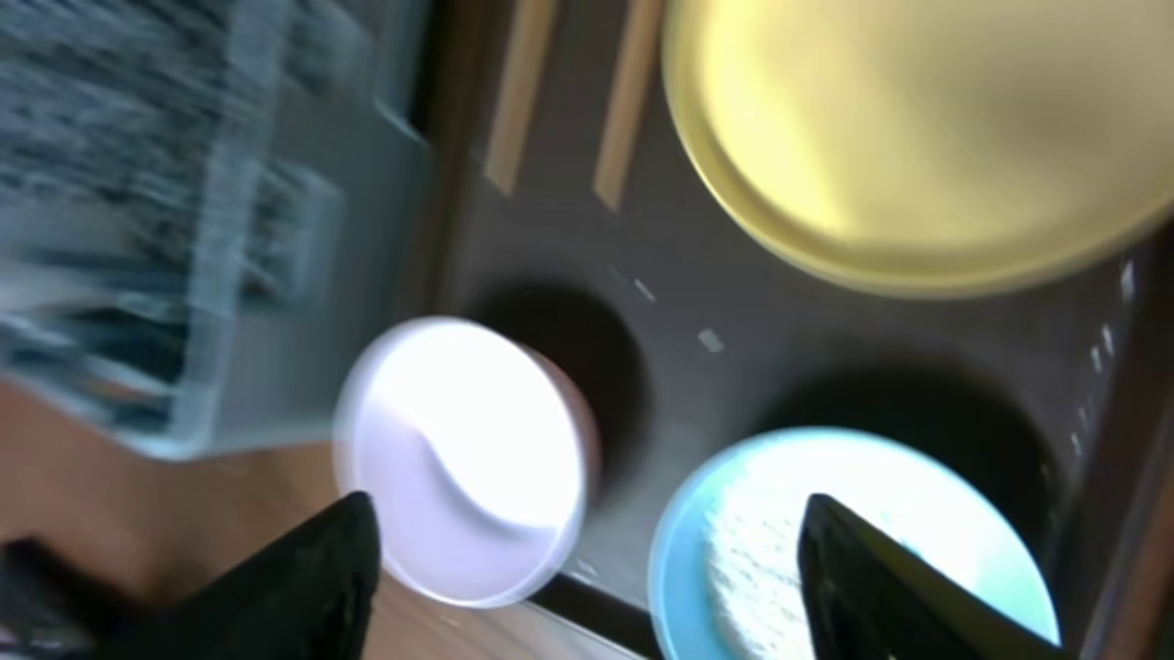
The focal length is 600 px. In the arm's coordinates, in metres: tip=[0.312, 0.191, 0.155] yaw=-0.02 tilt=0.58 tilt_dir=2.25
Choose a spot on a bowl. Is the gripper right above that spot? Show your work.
Bowl: at (960, 532)
Spot straight below the gripper: (738, 413)
Gap right in the picture ~ 0.077 m
Gap up in the picture ~ -0.034 m
Picture right, in the arm's axes = (cos(yaw), sin(yaw)) = (cos(-0.02), sin(-0.02)) = (1.000, -0.020)
Picture up, in the arm's axes = (-sin(yaw), cos(yaw)) = (0.020, 1.000)
Move = gap right * picture right + gap up * picture up = 0.077 * (1.000, -0.020) + (-0.034) * (0.020, 1.000) = (0.076, -0.036) m
Target = tip + move = (0.312, 0.191) + (0.076, -0.036) = (0.388, 0.155) m
Length of the move = sqrt(0.076**2 + (-0.036)**2) = 0.084 m
Lined up (within 0.02 m)? 0.084 >= 0.02, so no
